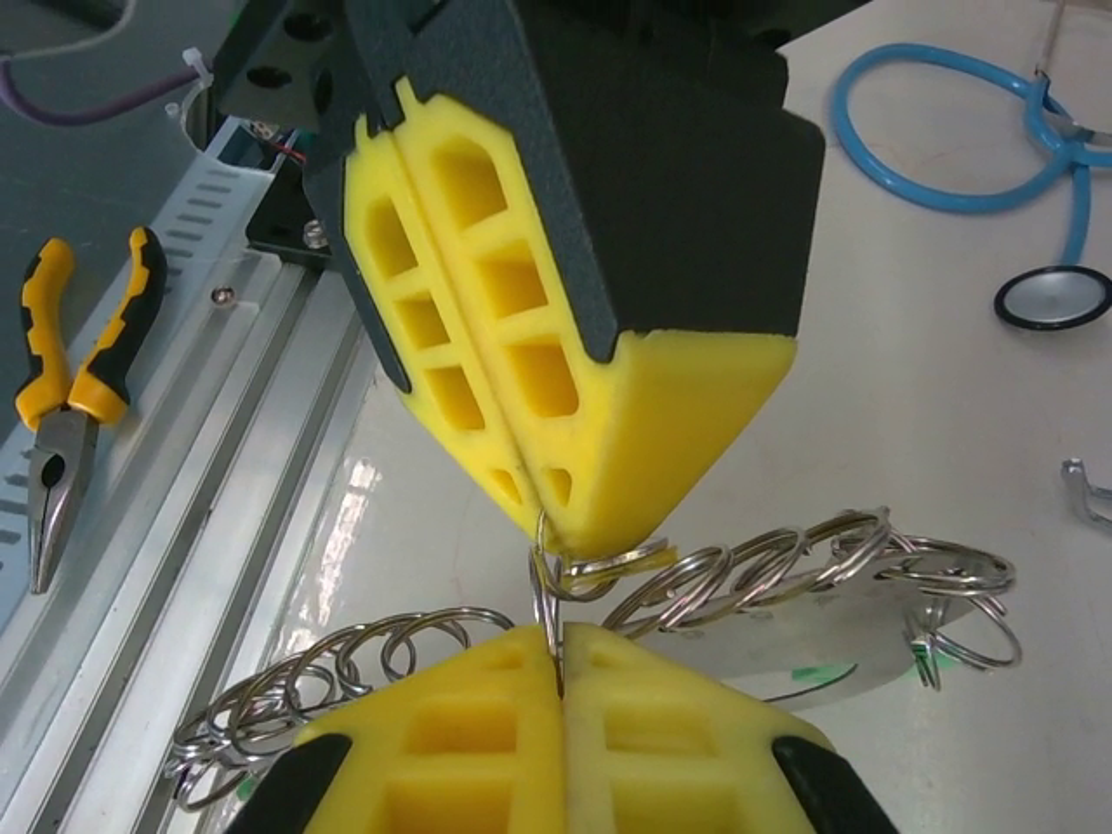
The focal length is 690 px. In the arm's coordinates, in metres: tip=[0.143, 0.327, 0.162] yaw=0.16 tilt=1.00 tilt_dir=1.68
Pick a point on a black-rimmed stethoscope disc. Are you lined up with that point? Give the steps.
Black-rimmed stethoscope disc: at (1052, 296)
Where the gripper would land, going straight down: (518, 750)
Gap right in the picture: about 0.243 m
Gap up in the picture: about 0.196 m
Picture right, in the arm's axes = (cos(yaw), sin(yaw)) = (cos(0.16), sin(0.16)) = (0.987, 0.159)
Picture up, in the arm's axes = (-sin(yaw), cos(yaw)) = (-0.159, 0.987)
Move = gap right * picture right + gap up * picture up = 0.243 * (0.987, 0.159) + 0.196 * (-0.159, 0.987) = (0.209, 0.232) m
New position = tip + move = (0.143, 0.327) + (0.209, 0.232) = (0.352, 0.559) m
Length of the move = sqrt(0.209^2 + 0.232^2) = 0.312 m
Lined up (within 0.02 m)? 0.312 >= 0.02, so no
